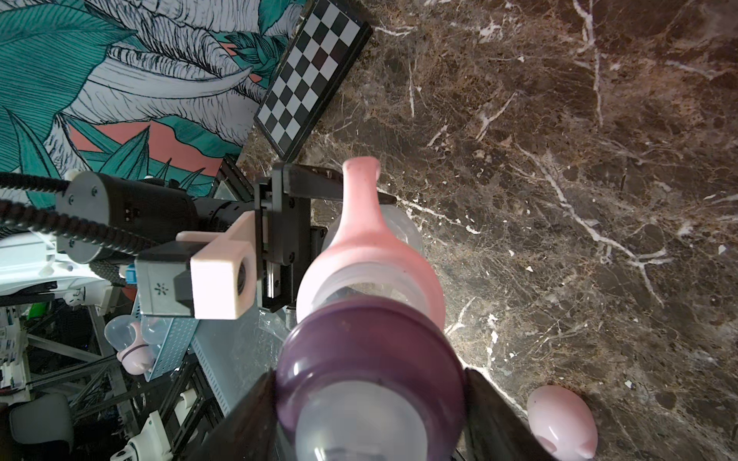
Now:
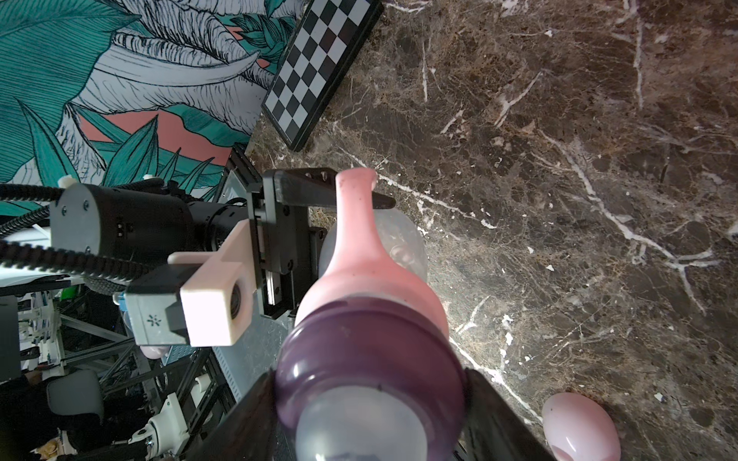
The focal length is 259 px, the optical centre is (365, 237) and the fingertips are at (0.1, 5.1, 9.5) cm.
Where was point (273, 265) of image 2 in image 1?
[275, 255]
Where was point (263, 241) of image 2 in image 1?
[267, 232]
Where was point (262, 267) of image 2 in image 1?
[264, 258]
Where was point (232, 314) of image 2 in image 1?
[238, 290]
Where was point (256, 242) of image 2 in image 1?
[260, 232]
